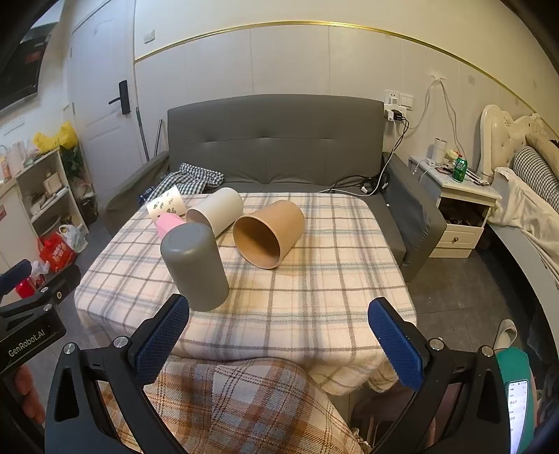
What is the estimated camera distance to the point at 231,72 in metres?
0.888

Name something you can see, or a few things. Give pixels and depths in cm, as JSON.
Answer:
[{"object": "nightstand", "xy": [461, 206], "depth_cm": 99.9}]

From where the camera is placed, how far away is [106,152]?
1.233 metres

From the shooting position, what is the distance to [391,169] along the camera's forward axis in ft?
2.847

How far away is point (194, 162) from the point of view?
3.540ft

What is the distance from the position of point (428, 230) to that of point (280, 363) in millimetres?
619

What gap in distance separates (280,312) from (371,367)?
0.142m

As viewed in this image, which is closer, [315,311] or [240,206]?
[315,311]

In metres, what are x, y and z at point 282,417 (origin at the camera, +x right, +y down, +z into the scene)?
(0.002, 0.153, 0.132)

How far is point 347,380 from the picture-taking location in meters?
0.238

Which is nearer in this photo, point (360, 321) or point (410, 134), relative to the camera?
point (360, 321)

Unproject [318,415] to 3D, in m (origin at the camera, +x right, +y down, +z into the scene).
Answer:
(0.036, 0.166, 0.143)

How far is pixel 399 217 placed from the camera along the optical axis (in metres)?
0.767

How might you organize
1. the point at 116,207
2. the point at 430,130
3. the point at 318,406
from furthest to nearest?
the point at 430,130, the point at 116,207, the point at 318,406

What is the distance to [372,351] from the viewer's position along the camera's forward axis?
21.1cm

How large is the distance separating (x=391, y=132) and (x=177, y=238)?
117.8 cm

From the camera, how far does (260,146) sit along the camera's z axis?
1.000m

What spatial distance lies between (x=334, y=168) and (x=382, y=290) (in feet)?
2.727
